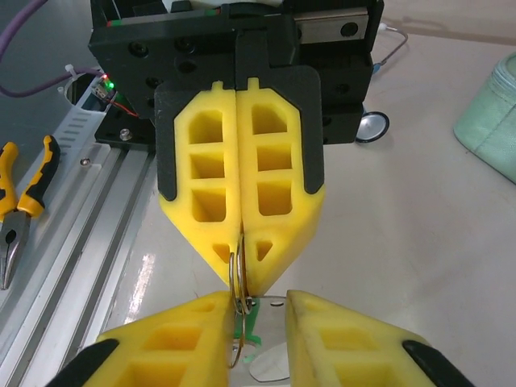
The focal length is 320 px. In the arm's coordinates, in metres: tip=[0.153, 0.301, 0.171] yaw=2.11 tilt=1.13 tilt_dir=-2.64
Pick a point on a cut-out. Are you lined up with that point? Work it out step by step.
Cut-out: pixel (206, 124)
Where the gripper would land, going straight down: (260, 306)
Gap right in the image ≈ -0.021 m
Gap up in the image ≈ 0.046 m
Image right, in the arm's axes = (cos(yaw), sin(yaw)) = (cos(2.11), sin(2.11)) = (-0.513, 0.858)
Image up, in the arm's axes = (-sin(yaw), cos(yaw)) = (-0.858, -0.513)
Move = gap right · image right + gap up · image up = -0.021 · (-0.513, 0.858) + 0.046 · (-0.858, -0.513) = (-0.029, -0.042) m
Goal = tip + move = (0.153, 0.301) + (-0.029, -0.042) = (0.124, 0.259) m
Distance to move = √((-0.029)² + (-0.042)²) = 0.051 m
Lined up (within 0.02 m)? 0.051 ≥ 0.02, so no
